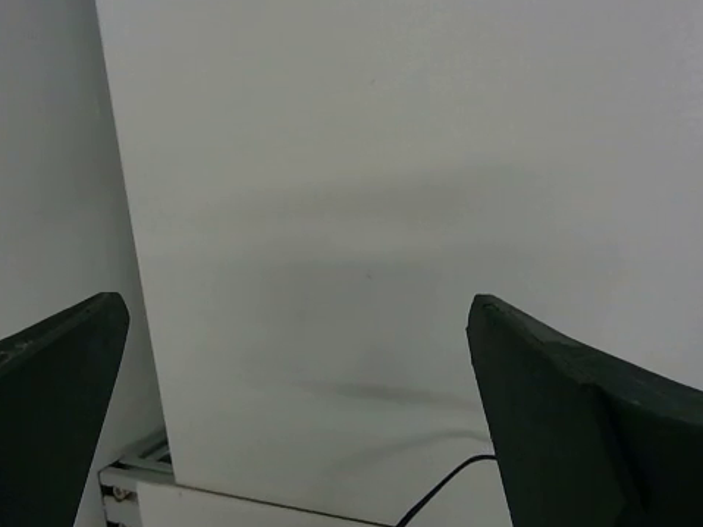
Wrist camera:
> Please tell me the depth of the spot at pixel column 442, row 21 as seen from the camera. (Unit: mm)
265 mm
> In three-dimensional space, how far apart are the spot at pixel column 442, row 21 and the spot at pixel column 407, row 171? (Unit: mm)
72 mm
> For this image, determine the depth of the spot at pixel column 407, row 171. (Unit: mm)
286 mm
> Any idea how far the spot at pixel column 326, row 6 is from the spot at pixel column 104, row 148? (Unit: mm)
262 mm
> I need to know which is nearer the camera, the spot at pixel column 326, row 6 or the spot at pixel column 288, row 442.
The spot at pixel column 326, row 6
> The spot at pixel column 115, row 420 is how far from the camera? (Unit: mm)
443 mm
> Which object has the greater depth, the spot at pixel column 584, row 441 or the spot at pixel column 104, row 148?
The spot at pixel column 104, row 148
